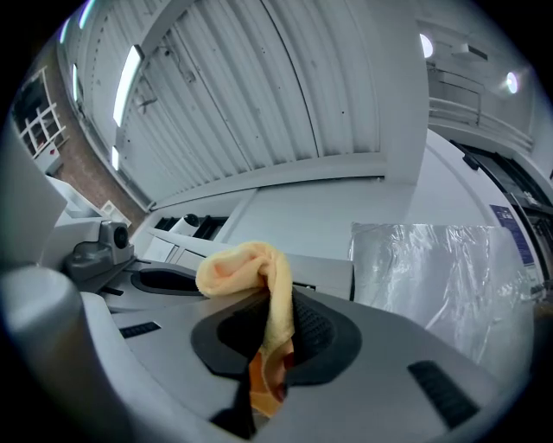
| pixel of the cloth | (247,266) |
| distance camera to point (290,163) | 3.8 feet |
